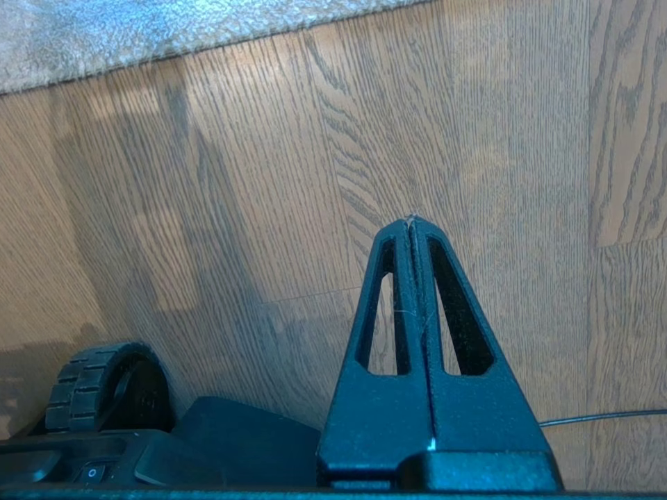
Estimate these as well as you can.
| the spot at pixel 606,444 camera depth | 567 mm |
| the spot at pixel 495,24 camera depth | 385 mm |
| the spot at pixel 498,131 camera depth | 421 mm |
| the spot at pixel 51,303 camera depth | 560 mm |
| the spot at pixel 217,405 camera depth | 544 mm |
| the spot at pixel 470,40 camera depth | 393 mm |
